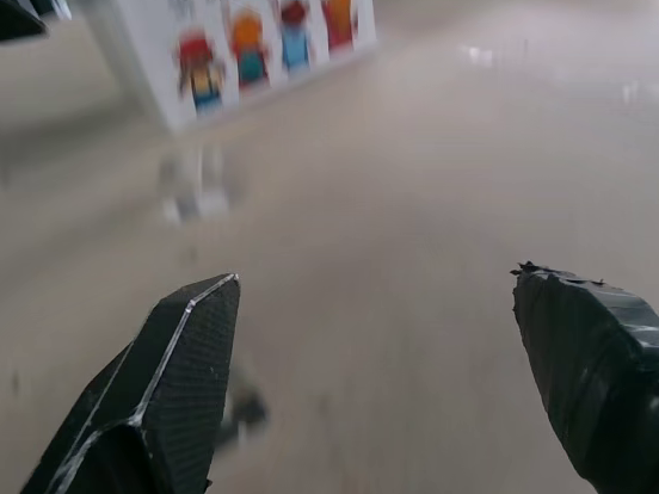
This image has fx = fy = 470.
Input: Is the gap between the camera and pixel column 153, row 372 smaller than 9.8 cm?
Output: Yes.
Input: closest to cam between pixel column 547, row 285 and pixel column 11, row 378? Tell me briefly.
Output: The closer one is pixel column 547, row 285.
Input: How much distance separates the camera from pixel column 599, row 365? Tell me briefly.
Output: It's 7.1 cm away.
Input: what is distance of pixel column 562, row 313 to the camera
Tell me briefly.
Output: 8.2 cm or so.
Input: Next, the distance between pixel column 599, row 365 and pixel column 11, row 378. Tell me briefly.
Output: Just about 18.1 cm.
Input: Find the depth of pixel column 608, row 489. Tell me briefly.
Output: Around 6.9 cm.
